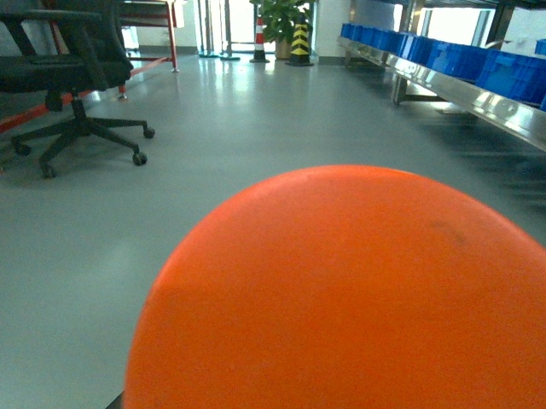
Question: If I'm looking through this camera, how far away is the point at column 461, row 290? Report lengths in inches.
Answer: The point at column 461, row 290 sits about 3.0 inches away.

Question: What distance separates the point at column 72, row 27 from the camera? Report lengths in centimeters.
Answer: It's roughly 124.8 centimeters from the lens.

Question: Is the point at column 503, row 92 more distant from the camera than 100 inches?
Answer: No

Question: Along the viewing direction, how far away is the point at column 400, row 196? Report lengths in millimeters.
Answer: The depth is 96 millimeters.

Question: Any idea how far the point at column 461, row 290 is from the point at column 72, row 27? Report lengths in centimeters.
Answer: I get 157.3 centimeters.

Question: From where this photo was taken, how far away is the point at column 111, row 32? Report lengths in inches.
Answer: The camera is 56.1 inches from the point at column 111, row 32.

